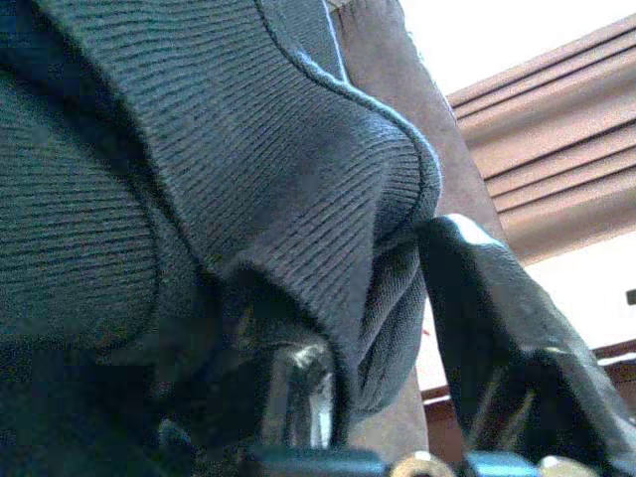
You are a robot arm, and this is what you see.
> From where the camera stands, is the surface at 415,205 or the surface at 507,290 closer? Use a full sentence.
The nearer to the camera, of the surface at 415,205 and the surface at 507,290, is the surface at 507,290.
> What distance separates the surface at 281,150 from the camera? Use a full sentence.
Along the camera's viewing axis, the surface at 281,150 is 3 inches out.
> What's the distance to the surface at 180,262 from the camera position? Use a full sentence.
From the lens, the surface at 180,262 is about 3 inches away.
